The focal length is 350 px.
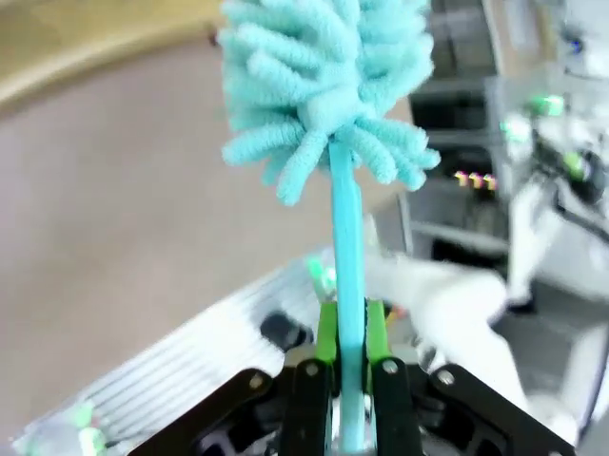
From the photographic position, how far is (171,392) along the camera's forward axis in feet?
2.167

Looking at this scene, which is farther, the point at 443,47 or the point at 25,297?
the point at 443,47

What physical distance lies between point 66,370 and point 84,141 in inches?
13.02

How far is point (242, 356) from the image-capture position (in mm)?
759

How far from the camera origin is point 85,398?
21.18 inches

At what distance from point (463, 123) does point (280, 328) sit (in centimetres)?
189.9

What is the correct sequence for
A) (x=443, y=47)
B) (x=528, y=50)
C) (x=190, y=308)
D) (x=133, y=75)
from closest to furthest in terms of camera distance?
(x=133, y=75), (x=190, y=308), (x=528, y=50), (x=443, y=47)

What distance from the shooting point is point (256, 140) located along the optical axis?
126mm

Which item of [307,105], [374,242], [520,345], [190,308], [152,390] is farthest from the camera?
[520,345]

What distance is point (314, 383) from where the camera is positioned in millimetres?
95

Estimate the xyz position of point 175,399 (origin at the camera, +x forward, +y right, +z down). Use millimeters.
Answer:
(667, -290, 371)

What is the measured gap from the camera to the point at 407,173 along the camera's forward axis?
0.140 m

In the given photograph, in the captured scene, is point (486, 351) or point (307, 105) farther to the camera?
point (486, 351)

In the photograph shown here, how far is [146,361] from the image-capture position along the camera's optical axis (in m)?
0.614

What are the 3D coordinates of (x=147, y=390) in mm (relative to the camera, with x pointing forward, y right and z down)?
(624, -335, 335)

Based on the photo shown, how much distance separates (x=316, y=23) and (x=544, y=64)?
2150mm

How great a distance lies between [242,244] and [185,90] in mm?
251

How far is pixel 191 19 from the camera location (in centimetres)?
39.5

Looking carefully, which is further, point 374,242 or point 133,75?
point 374,242

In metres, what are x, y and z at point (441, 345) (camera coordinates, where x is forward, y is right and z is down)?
(0.550, 0.235, 0.197)

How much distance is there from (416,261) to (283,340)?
0.335 meters

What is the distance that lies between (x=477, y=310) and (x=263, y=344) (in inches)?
19.29

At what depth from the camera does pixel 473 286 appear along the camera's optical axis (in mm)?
569
